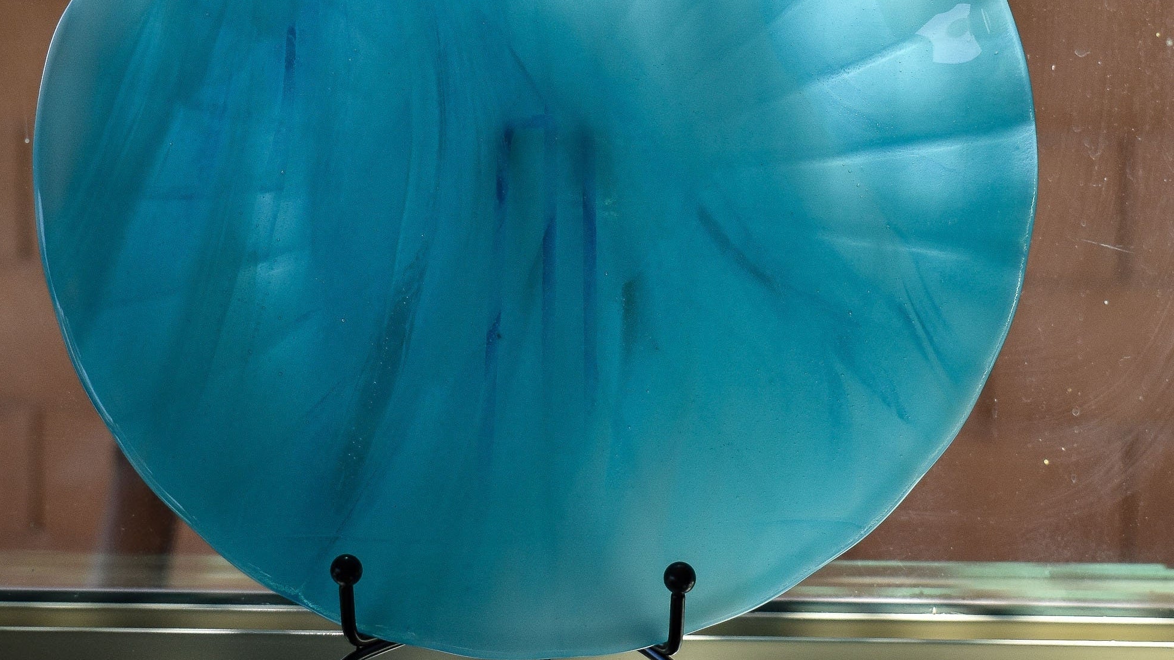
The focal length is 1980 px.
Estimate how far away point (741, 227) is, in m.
0.716
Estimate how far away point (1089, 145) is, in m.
1.007
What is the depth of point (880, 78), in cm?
72.3
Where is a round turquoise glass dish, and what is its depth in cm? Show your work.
Pixel: (533, 170)
Opposite edges: (50, 258), (1024, 92)
Span in pixels = √((1024 − 50)² + (258 − 92)²) = 988 px
Physical span ≈ 36.0 cm
Depth = focal length × physical span / span in pixels = 1980 × 36.0 / 988 = 72.1 cm
